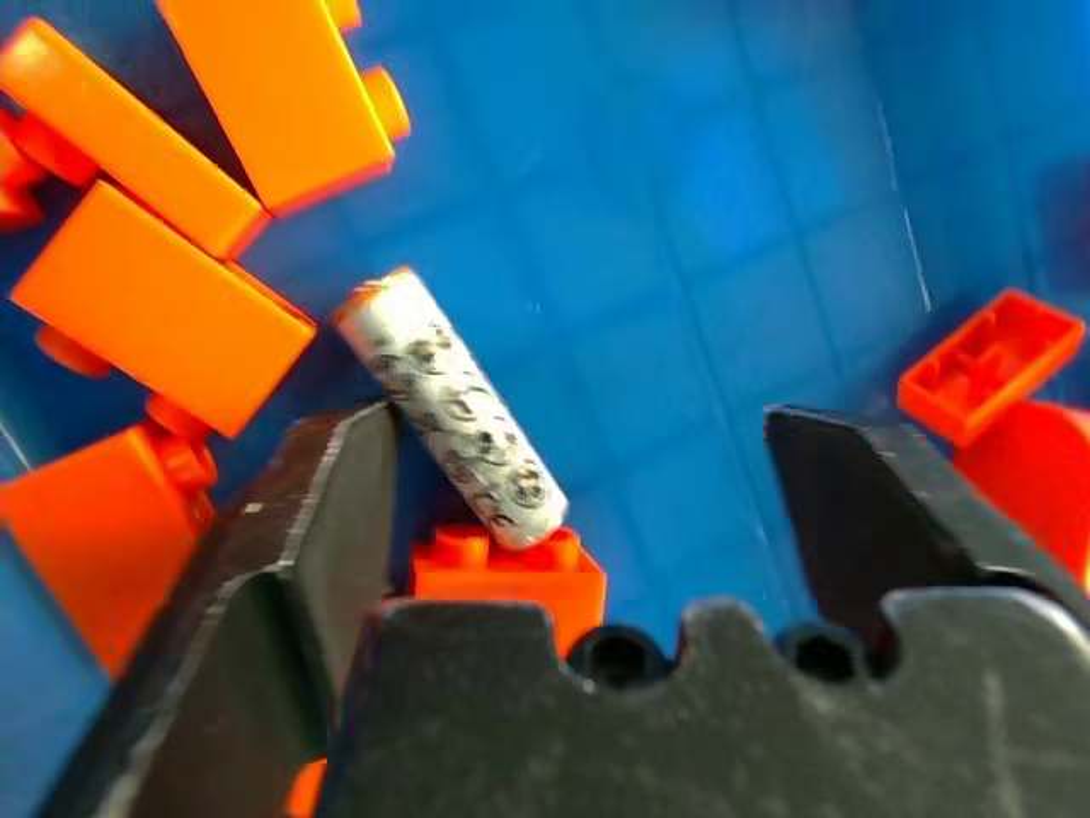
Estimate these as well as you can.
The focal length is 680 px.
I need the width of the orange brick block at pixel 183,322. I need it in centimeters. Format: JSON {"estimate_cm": 1.8}
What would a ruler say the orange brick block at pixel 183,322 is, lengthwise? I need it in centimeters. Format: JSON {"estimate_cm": 3.2}
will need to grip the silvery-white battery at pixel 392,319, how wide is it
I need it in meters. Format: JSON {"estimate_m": 0.013}
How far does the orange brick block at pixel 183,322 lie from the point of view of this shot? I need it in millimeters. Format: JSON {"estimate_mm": 86}
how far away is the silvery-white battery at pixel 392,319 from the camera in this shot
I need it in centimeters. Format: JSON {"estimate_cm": 9.8}
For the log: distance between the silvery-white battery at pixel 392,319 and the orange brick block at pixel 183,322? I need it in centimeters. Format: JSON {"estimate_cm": 2.7}
